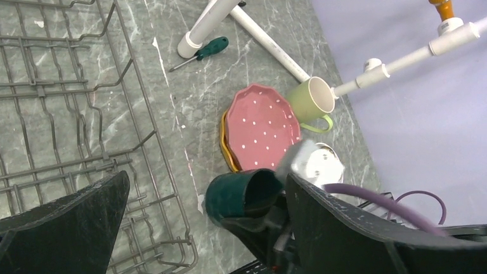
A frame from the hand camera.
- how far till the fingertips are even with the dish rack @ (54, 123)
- 17.1 cm
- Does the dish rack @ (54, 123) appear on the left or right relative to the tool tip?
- Left
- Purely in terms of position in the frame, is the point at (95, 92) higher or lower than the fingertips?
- Higher
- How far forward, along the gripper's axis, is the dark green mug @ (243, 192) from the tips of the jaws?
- 8.8 cm
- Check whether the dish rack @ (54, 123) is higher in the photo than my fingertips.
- Yes
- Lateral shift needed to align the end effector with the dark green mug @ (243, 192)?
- 3.7 cm to the right
